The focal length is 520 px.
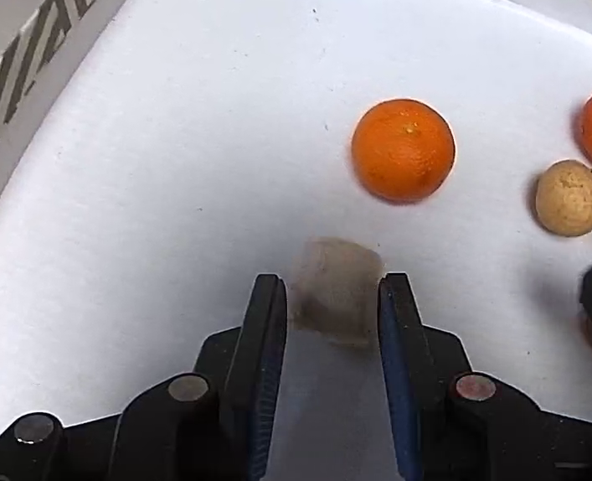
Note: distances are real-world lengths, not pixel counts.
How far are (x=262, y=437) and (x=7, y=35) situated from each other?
149.3 cm

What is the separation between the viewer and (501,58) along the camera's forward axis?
0.607 ft

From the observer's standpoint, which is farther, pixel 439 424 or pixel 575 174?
pixel 575 174

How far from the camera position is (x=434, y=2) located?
0.635ft

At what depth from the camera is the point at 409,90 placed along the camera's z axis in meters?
0.174

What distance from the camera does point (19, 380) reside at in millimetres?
123

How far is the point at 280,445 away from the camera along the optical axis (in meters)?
0.126

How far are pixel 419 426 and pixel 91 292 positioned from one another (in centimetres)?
9.7

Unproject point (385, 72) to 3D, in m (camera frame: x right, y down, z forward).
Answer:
(0.032, -0.060, 0.176)

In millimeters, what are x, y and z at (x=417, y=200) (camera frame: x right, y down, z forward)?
(38, -12, 157)

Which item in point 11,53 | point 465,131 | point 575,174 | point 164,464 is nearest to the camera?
point 164,464

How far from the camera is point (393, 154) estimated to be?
0.139 meters

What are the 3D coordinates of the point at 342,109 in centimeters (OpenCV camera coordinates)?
(1.5, -4.4, 16.8)

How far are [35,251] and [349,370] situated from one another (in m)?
0.094

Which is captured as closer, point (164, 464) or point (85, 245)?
point (164, 464)

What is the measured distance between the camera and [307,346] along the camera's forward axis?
0.450 ft

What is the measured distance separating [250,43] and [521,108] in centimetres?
10.4

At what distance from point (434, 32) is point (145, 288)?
14.4cm

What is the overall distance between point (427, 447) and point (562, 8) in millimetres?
204

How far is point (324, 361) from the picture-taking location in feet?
0.446

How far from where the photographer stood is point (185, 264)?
0.467 ft

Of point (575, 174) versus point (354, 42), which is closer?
point (575, 174)

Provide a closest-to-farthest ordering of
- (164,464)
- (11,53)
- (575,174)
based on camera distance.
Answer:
(164,464)
(11,53)
(575,174)
